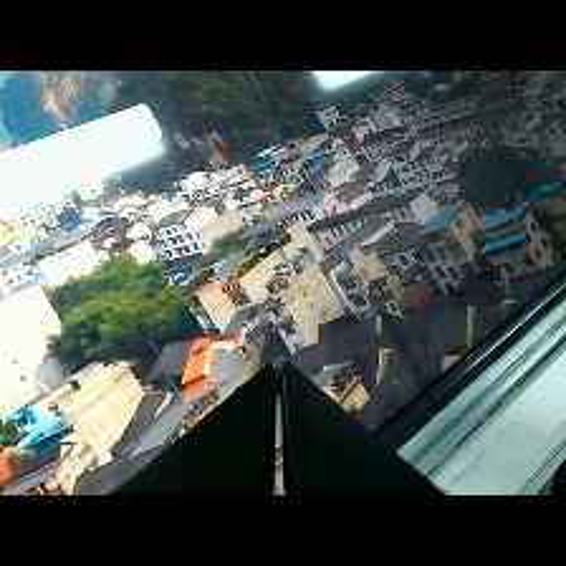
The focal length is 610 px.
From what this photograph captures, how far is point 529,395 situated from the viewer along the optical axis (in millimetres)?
688

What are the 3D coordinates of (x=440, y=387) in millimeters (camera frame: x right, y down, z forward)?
(187, 100, 639)

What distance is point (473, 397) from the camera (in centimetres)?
65.0

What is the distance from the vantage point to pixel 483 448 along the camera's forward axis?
639 millimetres

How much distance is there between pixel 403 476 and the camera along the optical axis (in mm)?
106

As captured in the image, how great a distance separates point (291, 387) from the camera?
151 millimetres

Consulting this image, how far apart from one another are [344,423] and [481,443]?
1.868 feet

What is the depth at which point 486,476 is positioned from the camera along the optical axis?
627 millimetres

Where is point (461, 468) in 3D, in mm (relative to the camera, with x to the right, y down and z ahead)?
(202, 180, 620)

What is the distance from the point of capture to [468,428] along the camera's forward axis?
63.8 centimetres

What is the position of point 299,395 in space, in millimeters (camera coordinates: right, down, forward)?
(9, 25, 146)

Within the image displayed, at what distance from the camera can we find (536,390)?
2.274ft

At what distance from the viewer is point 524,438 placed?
0.66m
